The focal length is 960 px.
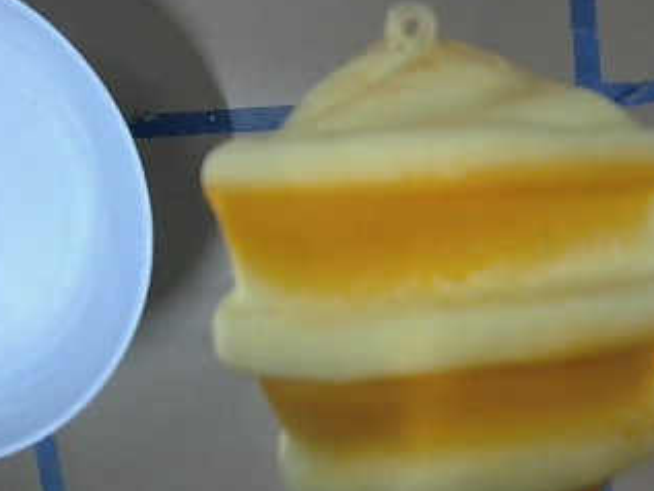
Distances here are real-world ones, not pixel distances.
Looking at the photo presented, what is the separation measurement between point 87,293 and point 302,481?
313 millimetres

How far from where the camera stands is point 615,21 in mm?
358

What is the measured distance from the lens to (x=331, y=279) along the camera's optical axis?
10.8 cm

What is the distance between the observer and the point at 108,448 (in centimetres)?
45.2

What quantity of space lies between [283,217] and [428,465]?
0.03 meters

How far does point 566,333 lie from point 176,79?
307mm

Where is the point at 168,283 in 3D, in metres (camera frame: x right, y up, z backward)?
(-0.068, -0.016, -0.423)

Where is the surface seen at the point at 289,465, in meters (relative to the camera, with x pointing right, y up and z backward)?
(-0.004, -0.026, -0.116)

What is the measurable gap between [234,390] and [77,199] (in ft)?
0.35

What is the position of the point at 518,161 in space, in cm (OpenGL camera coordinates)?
(2.1, 0.9, -10.5)

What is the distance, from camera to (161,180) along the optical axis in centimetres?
40.7

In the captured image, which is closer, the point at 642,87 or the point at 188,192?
the point at 642,87

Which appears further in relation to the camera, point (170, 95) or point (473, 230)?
point (170, 95)

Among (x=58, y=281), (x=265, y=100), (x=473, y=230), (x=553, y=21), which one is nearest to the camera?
(x=473, y=230)

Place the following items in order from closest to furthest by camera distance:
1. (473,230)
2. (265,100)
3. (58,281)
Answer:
1. (473,230)
2. (265,100)
3. (58,281)

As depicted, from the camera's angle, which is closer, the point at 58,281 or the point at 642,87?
the point at 642,87

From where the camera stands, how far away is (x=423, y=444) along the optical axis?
10.7cm

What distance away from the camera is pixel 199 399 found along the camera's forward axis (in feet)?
1.44

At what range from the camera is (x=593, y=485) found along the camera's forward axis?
11.6 centimetres

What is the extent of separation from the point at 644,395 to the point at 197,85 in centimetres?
30.2

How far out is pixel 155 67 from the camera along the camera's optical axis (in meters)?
0.39

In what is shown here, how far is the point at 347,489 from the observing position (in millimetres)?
111
